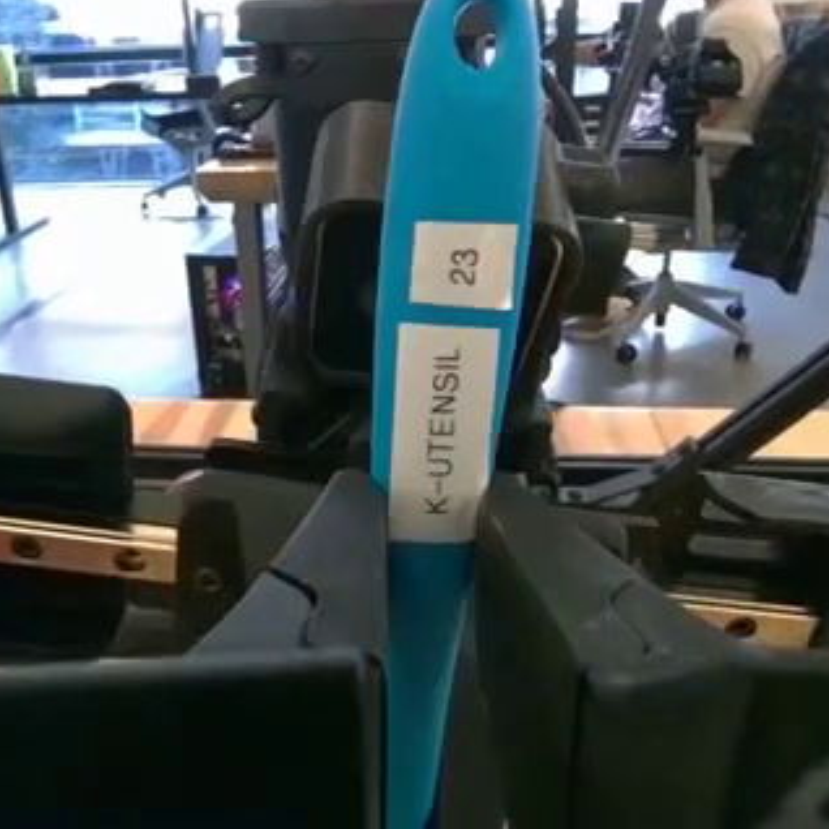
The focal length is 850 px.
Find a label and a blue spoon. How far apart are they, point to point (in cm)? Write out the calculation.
Label: at (444, 355), depth ≈ 9.4 cm
Blue spoon: at (467, 110), depth ≈ 8.9 cm
Difference across the image ≈ 2.6 cm
Depth difference = 9.4 - 8.9 = 0.5 cm
Straight-line distance = √(difference across the image² + depth difference²) = √(2.6² + 0.5²) = 2.6 cm
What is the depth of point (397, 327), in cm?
9.4
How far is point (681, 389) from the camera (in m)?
2.52
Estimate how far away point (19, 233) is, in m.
4.42
